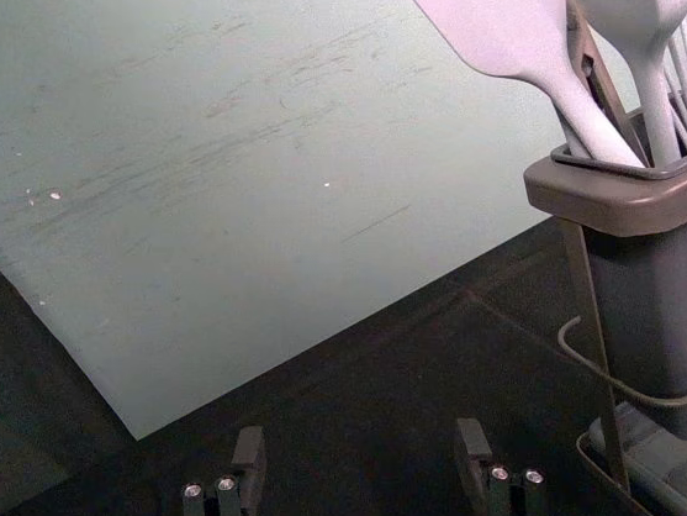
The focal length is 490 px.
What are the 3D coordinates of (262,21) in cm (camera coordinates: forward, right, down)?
(60.9, -10.3, -30.0)

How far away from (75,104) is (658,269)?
23.84 inches

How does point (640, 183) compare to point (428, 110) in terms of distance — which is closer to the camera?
point (640, 183)

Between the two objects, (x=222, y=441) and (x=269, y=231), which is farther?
(x=269, y=231)

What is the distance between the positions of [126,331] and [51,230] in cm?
16.6

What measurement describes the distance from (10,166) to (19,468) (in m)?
0.369

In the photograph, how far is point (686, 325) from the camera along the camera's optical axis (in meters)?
0.234

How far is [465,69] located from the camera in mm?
724

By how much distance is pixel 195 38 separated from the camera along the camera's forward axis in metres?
0.589

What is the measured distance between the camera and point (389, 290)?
0.787 meters

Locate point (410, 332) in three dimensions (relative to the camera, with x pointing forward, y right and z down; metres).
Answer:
(0.495, 0.067, 0.075)

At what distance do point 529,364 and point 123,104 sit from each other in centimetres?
53.7

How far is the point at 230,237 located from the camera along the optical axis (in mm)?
677

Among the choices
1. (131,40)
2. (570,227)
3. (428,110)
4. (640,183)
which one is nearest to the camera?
(640,183)

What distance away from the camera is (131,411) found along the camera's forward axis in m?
0.704

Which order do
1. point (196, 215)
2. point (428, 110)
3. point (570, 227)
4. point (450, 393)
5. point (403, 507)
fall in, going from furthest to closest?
point (428, 110) → point (196, 215) → point (450, 393) → point (403, 507) → point (570, 227)

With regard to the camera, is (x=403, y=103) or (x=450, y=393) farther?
(x=403, y=103)

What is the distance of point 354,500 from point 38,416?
45.0cm

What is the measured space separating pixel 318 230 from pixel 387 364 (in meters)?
0.298

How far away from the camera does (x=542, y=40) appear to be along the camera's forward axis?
0.656ft

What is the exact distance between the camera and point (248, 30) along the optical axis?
1.989 ft

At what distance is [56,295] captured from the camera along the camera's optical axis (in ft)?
2.046

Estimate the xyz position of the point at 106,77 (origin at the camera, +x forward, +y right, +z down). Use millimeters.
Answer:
(569, -282, -215)
